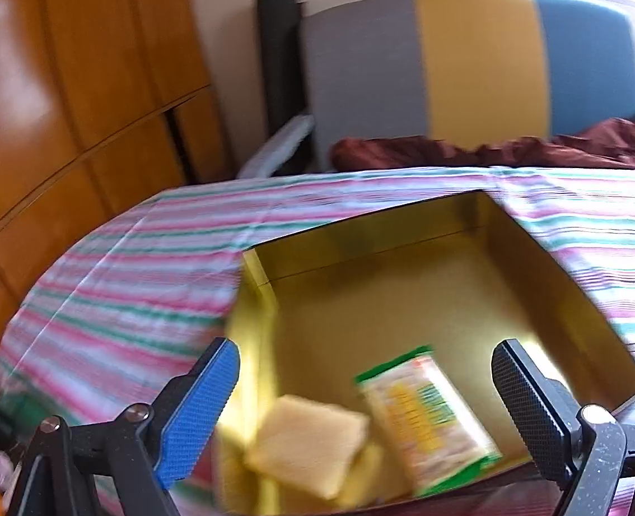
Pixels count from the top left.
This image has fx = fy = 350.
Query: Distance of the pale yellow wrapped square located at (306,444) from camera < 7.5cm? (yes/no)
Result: No.
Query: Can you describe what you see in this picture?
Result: My two gripper fingers are over an open gold box holding a pale yellow square item and a green-edged packet, set on a striped cloth with wooden panelling and a colourful backrest behind.
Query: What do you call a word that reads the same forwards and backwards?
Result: A palindrome.
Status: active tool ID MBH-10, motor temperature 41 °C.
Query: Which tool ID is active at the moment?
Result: The active tool ID is MBH-10.
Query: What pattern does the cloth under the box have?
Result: It has stripes, in colours including pink, green and white.
